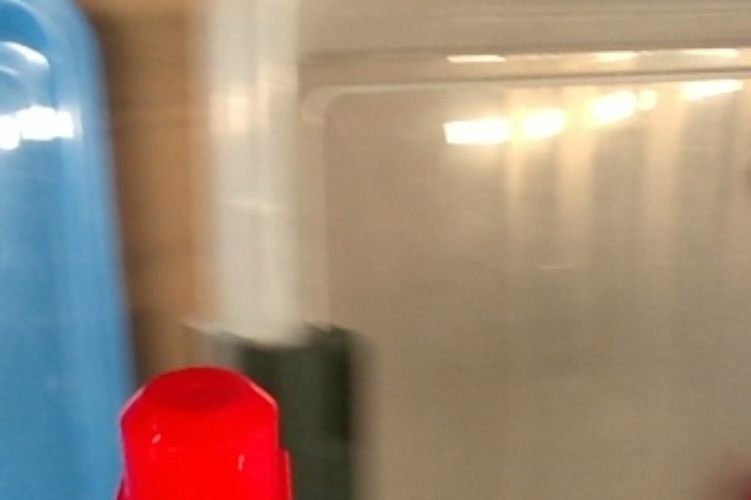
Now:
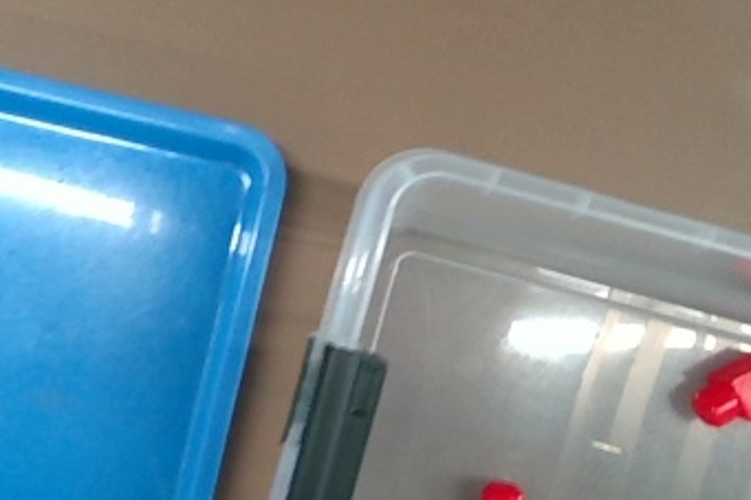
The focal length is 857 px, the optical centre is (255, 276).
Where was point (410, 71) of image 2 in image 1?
out of view
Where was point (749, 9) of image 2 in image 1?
out of view
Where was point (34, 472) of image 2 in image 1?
out of view
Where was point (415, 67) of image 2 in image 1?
out of view
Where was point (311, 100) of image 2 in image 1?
out of view
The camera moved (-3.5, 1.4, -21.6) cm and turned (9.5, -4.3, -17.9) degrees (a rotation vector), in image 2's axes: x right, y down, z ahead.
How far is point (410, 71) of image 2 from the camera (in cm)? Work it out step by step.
Match in image 1: out of view, so can't triangulate
Depth ≈ 57.6 cm
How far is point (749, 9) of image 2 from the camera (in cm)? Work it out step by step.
Match in image 1: out of view, so can't triangulate
Depth ≈ 57.1 cm
